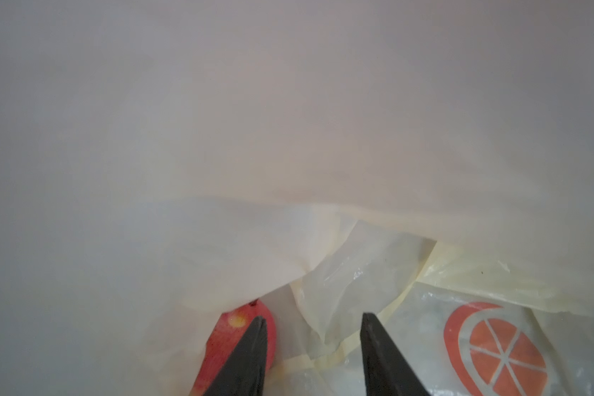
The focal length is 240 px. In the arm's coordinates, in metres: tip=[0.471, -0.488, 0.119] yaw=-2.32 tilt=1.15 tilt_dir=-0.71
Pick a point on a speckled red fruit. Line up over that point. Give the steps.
Speckled red fruit: pixel (233, 321)
Going straight down, the gripper lands at: (328, 358)
Gap right in the image ≈ -0.076 m
Gap up in the image ≈ 0.024 m
Image right, in the arm's axes = (cos(yaw), sin(yaw)) = (cos(-2.32), sin(-2.32)) = (-0.681, -0.732)
Image up, in the arm's axes = (-sin(yaw), cos(yaw)) = (0.732, -0.681)
Move = gap right × image right + gap up × image up = -0.076 × (-0.681, -0.732) + 0.024 × (0.732, -0.681) = (0.069, 0.039) m
New position = tip + move = (0.471, -0.488) + (0.069, 0.039) = (0.540, -0.449) m
Distance to move = √(0.069² + 0.039²) = 0.079 m
Lined up already (within 0.02 m)? 0.079 ≥ 0.02, so no
